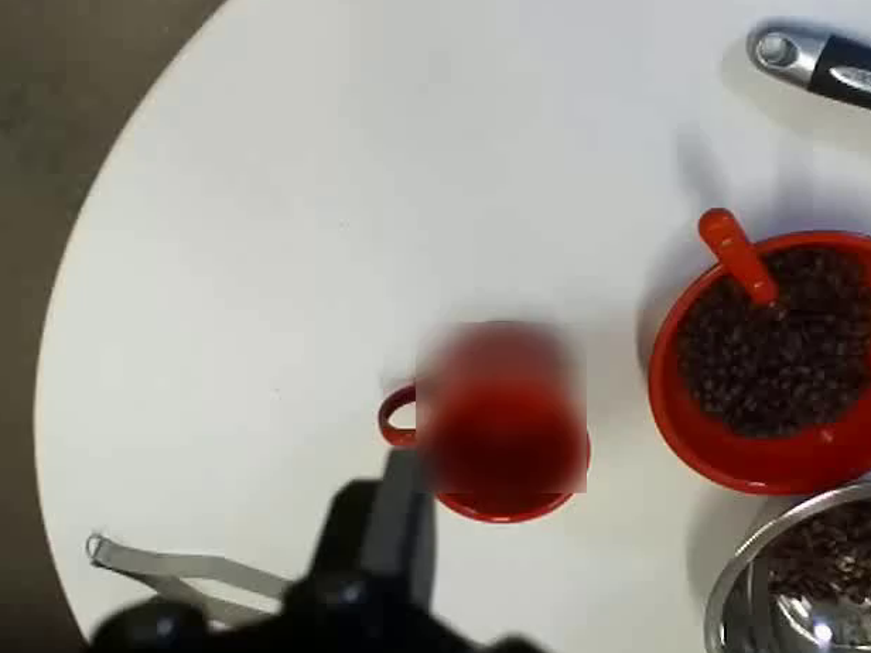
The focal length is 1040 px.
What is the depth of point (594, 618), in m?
0.725
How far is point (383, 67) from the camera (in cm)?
52.9
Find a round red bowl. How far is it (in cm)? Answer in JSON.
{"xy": [805, 462], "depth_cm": 63.7}
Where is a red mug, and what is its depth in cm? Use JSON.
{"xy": [497, 434], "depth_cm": 63.2}
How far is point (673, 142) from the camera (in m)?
0.551
